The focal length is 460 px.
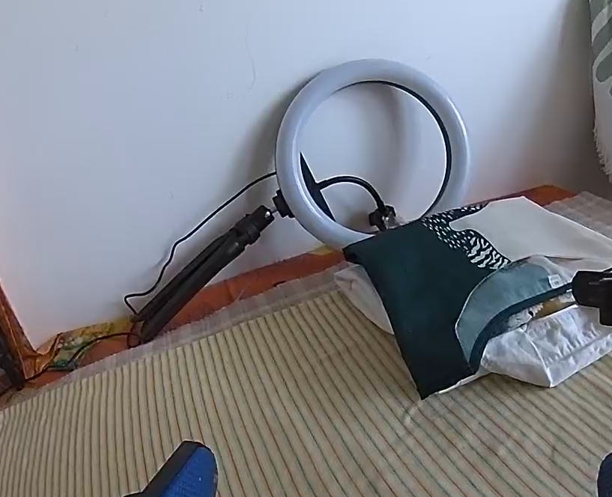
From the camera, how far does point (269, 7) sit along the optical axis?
0.491m

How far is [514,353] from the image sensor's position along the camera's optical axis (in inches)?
12.39

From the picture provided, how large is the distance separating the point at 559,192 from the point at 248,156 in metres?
0.517

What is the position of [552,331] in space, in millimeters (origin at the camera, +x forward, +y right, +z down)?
(333, 200, 65)

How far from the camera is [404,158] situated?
61.5cm

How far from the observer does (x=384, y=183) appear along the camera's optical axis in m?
0.616

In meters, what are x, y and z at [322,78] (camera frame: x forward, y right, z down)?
(0.523, 0.013, -0.203)

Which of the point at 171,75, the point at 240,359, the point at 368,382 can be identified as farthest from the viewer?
the point at 171,75

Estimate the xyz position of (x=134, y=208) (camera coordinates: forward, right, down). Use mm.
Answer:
(524, -206, -52)

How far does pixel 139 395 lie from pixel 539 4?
0.766m

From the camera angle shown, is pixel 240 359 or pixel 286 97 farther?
pixel 286 97

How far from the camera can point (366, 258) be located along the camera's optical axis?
0.408 m

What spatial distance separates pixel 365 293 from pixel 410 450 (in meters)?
0.160

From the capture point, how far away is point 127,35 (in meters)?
0.450

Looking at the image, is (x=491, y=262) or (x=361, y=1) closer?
(x=491, y=262)

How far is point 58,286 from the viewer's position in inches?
20.34

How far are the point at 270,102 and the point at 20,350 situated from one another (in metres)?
0.421

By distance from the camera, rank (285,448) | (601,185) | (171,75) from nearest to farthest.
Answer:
(285,448), (171,75), (601,185)

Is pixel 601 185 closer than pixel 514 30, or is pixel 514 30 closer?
pixel 514 30

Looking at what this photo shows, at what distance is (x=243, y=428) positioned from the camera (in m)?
0.346

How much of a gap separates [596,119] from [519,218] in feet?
1.223

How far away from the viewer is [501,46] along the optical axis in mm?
604

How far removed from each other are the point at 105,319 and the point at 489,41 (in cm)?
65.3
